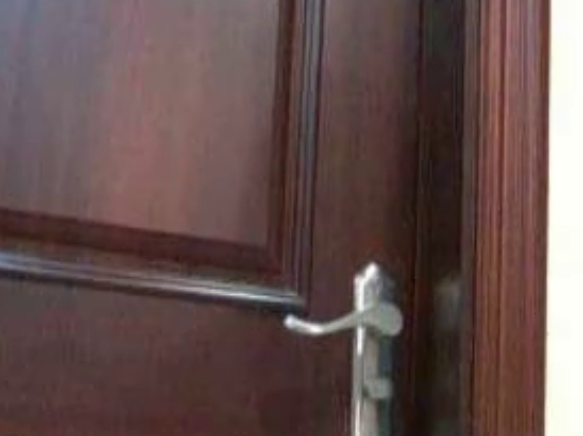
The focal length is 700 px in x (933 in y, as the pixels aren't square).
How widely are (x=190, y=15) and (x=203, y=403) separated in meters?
0.29

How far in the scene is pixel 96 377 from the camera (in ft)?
2.08

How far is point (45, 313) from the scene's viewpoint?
0.63m

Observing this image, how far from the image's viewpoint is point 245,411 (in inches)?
26.28

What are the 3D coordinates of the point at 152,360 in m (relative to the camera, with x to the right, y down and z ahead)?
(-0.134, 0.103, 0.651)

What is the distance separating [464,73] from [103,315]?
388mm

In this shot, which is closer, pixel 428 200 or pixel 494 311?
pixel 494 311

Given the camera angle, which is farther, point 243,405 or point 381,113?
point 381,113

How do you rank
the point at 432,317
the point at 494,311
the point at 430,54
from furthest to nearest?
the point at 430,54 → the point at 432,317 → the point at 494,311

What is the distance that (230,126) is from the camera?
71.1 cm

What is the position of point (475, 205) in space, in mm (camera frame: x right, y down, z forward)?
(170, -7, 652)

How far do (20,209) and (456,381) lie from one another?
425 millimetres

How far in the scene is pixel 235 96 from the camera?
2.355 ft

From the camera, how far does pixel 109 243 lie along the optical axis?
2.164ft

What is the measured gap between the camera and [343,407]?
2.275ft

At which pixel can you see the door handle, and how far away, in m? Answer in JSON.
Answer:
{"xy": [358, 354], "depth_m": 0.699}

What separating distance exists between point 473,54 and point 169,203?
31.2 cm

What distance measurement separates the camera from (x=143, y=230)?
2.200ft
